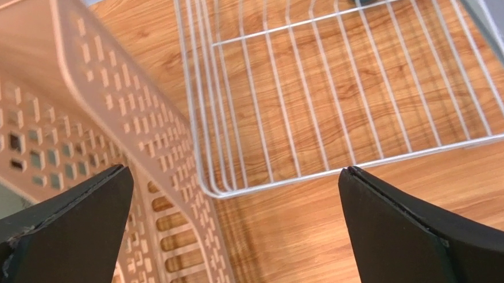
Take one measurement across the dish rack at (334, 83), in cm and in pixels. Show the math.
Physical size ≈ 38.3 cm
Edges: (184, 64), (492, 19)
Size in the image = √((492 - 184)² + (64 - 19)²) = 311 px
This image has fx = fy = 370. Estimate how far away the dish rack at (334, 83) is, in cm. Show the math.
Distance from the camera = focal length · physical size / size in the image = 370 · 38.3 / 311 = 45.6 cm
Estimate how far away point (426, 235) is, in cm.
8.1
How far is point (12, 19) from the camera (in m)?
0.237
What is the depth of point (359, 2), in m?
0.464
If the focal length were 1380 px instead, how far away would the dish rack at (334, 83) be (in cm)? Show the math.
Distance from the camera = focal length · physical size / size in the image = 1380 · 38.3 / 311 = 169.9 cm
